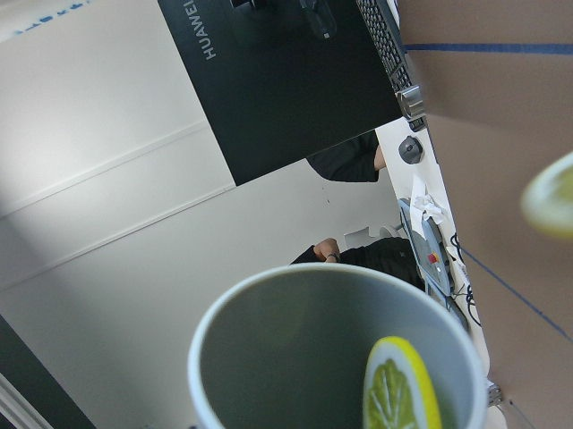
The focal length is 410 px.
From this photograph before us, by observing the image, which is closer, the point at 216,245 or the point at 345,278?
the point at 345,278

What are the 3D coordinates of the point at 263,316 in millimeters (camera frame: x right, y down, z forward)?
(-9, 37, 148)

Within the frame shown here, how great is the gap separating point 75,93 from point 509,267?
8.411 ft

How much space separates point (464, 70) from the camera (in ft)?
1.747

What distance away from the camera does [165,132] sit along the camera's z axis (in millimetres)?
2588

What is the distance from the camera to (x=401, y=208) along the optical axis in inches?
54.44

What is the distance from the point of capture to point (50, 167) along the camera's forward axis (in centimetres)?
259.5

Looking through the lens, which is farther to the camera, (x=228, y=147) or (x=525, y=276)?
(x=228, y=147)

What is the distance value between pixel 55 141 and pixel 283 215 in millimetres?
1505

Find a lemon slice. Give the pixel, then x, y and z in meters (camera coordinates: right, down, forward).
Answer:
[400, 394], at (0.039, 0.062, 0.142)

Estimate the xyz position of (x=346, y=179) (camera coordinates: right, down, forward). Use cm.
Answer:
(27.1, -15.8, 192.2)

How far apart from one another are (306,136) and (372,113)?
0.121 metres

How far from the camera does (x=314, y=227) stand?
9.484 ft

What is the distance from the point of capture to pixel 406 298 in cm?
14.5

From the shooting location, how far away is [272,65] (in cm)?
70.6

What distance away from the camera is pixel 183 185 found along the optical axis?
8.879ft

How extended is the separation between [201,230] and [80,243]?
0.811 m

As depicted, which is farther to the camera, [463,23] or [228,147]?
[228,147]
